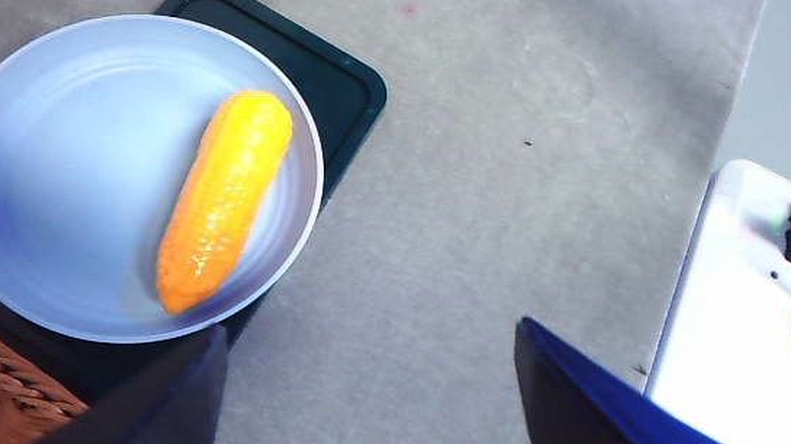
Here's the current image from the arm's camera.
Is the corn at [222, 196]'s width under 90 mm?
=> yes
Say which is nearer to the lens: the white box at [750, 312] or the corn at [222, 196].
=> the corn
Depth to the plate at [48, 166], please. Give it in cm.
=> around 38.7 cm
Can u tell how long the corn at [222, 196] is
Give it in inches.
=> around 5.5 in
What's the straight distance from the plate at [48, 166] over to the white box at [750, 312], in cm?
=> around 45.5 cm
